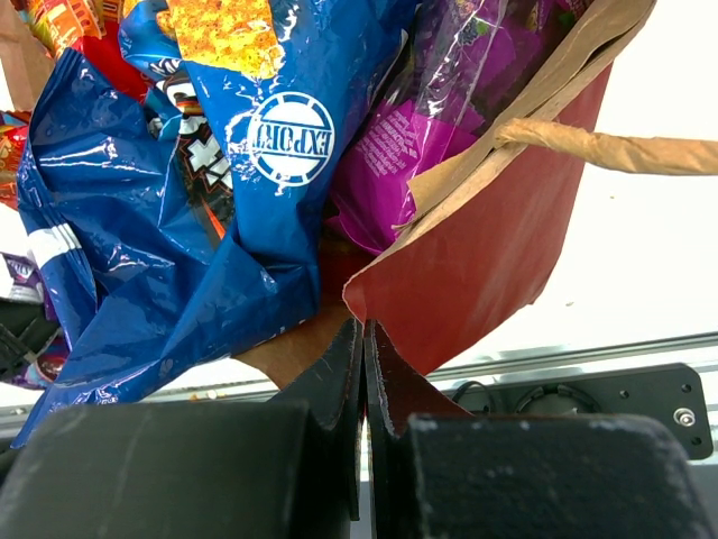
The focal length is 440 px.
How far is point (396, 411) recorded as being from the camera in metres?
0.075

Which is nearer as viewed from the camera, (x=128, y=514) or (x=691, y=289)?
(x=128, y=514)

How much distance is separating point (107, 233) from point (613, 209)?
31.5cm

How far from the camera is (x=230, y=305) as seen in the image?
155mm

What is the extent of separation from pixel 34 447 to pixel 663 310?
371mm

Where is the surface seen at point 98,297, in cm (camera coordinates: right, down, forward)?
(-10.2, 0.8, 16.5)

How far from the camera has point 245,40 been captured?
13.4 centimetres

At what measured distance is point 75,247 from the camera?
16.7 centimetres

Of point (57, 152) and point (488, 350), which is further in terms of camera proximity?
point (488, 350)

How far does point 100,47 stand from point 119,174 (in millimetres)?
63

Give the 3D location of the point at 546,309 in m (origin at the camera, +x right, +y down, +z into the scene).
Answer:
(0.138, 0.025, 0.339)

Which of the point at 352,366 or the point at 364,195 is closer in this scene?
the point at 352,366

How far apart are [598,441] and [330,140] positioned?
0.131 meters

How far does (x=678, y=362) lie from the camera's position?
1.040 ft

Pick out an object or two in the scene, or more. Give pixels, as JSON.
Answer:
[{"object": "Doritos", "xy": [224, 168]}]

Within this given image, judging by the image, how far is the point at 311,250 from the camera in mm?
170

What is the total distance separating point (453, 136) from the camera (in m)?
0.170

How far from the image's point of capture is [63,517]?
0.029m
